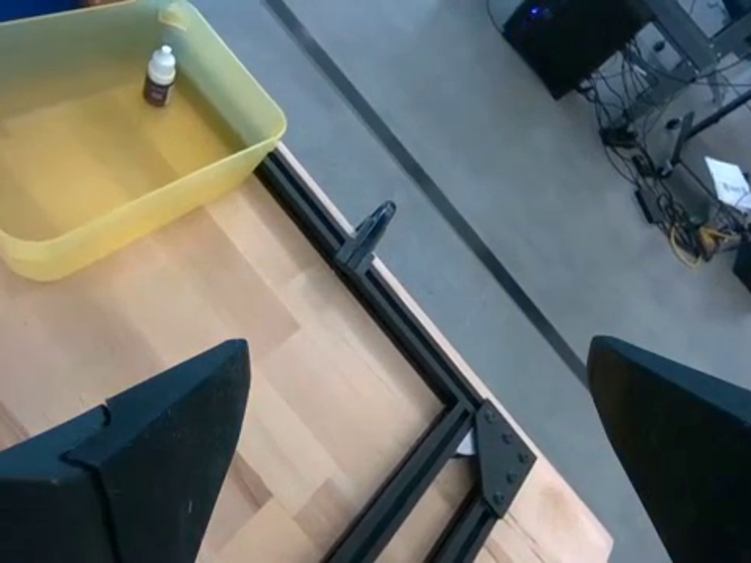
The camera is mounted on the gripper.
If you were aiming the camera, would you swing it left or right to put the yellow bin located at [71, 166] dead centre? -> left
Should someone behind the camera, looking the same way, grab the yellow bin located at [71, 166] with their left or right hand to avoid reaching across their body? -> left
